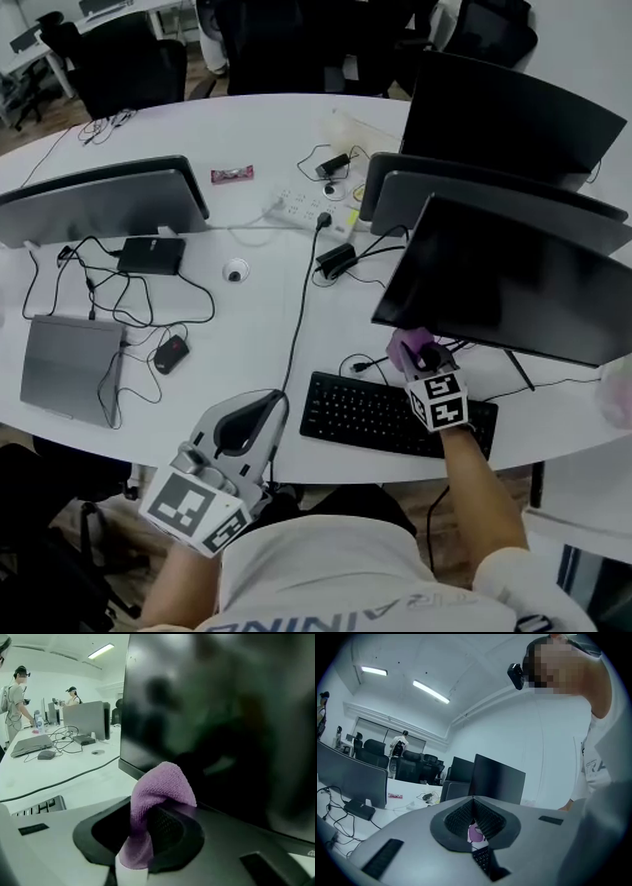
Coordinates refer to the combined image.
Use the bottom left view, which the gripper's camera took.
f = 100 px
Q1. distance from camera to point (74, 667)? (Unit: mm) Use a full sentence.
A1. From the viewpoint of this photo, point (74, 667) is 2217 mm away.

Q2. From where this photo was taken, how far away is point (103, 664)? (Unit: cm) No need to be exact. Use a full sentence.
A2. The estimated depth of point (103, 664) from the camera is 308 cm.

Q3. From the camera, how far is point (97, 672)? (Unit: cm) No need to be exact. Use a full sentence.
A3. Relative to the camera, point (97, 672) sits at a depth of 326 cm.

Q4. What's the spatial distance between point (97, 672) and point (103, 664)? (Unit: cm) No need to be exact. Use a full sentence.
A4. distance from point (97, 672) to point (103, 664) is roughly 51 cm

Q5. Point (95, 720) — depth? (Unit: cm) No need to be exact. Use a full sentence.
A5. From the lens, point (95, 720) is about 52 cm away.

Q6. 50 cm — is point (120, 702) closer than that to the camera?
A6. No

